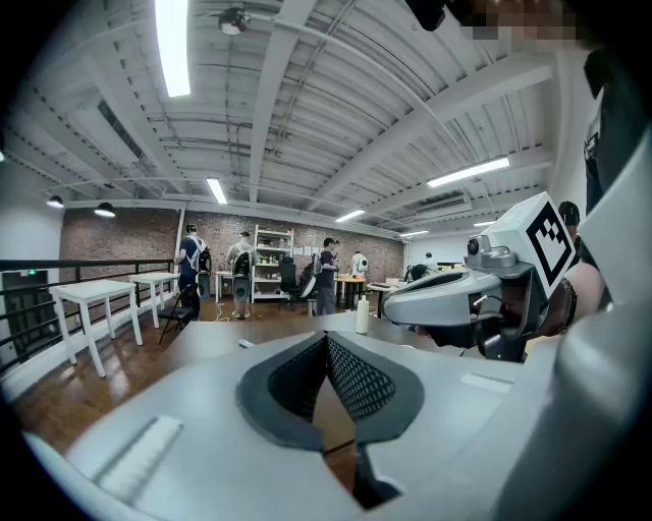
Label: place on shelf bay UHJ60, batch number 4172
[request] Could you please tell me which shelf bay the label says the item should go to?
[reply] Shelf bay UHJ60
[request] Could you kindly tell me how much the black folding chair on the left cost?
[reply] I'm sorry, but the photo can't show how much the chair cost.
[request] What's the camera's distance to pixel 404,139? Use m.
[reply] 1.53 m
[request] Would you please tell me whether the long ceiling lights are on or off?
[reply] They are on.
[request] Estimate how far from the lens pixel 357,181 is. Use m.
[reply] 3.27 m
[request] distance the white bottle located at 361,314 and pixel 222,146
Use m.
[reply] 3.13 m
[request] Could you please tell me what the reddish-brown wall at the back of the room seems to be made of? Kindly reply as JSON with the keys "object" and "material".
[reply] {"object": "back wall", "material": "brick"}
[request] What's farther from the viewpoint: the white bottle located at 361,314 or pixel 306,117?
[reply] pixel 306,117
